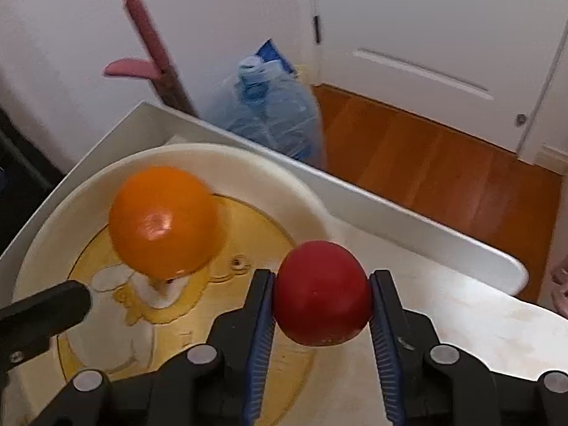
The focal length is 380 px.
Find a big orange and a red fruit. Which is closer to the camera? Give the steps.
Big orange: pixel (163, 223), depth ≈ 17.5 cm
Red fruit: pixel (322, 301), depth ≈ 10.6 cm
Compare the depths: 10.6 < 17.5
Closer: red fruit
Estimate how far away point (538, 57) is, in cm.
86.6
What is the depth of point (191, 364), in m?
0.072
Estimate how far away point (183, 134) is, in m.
0.252
